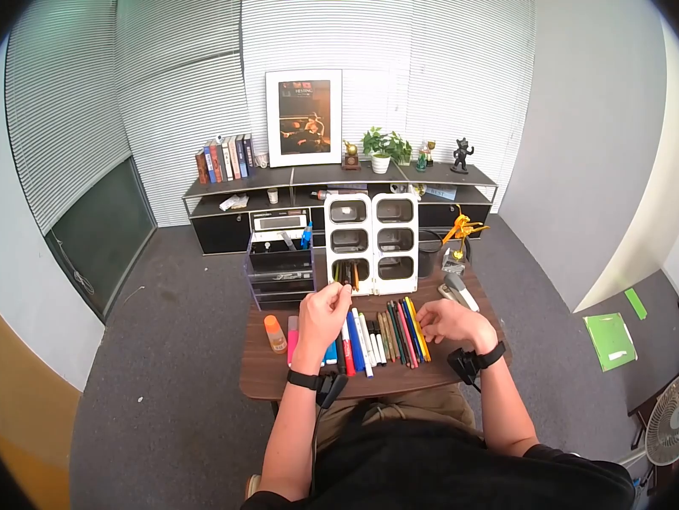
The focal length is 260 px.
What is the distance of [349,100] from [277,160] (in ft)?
2.220

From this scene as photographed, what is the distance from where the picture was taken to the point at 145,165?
66.87 inches

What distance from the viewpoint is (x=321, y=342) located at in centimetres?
41.8

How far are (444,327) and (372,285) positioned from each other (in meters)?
0.215

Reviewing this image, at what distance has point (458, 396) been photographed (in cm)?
51.8

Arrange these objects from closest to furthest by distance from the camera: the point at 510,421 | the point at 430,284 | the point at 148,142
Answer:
the point at 510,421 < the point at 430,284 < the point at 148,142

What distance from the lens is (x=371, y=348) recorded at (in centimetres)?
50.1

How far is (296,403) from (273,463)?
0.403 feet

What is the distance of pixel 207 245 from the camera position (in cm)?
174.7

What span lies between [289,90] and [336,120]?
0.392 meters

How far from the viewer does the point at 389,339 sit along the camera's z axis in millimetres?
518

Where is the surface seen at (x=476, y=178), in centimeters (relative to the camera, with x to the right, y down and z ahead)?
(111.6, -62.7, 185.5)

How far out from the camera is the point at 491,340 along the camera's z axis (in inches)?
14.51

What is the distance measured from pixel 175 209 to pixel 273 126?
114.7 cm

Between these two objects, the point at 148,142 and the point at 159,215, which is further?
the point at 159,215

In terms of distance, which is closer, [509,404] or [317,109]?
[509,404]

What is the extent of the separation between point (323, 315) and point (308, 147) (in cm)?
157.9

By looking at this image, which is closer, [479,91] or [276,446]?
[276,446]

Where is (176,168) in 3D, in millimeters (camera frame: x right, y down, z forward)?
(-1355, -712, 1774)

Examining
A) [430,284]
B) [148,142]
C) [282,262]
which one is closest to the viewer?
[282,262]

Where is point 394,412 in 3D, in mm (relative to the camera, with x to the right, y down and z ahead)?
(123, 353, 501)

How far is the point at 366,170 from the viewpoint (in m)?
1.786

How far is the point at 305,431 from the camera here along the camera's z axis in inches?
14.26
